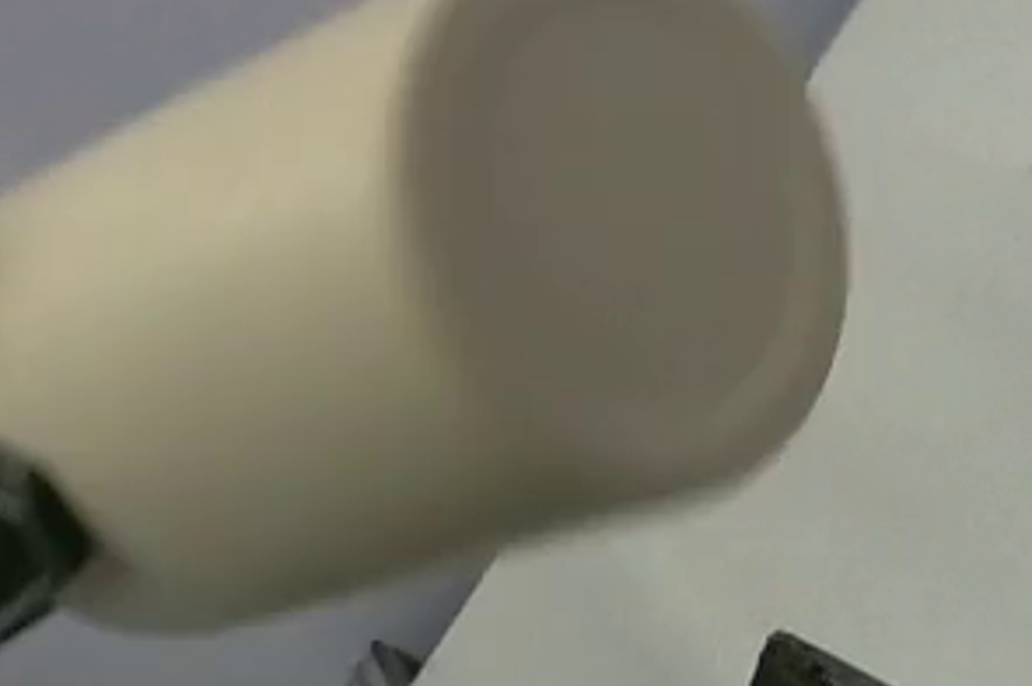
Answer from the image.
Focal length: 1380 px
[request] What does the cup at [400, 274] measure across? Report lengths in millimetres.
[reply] about 66mm
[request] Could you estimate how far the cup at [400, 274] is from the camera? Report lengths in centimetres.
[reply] about 13.8cm
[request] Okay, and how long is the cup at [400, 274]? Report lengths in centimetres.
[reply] about 10.7cm
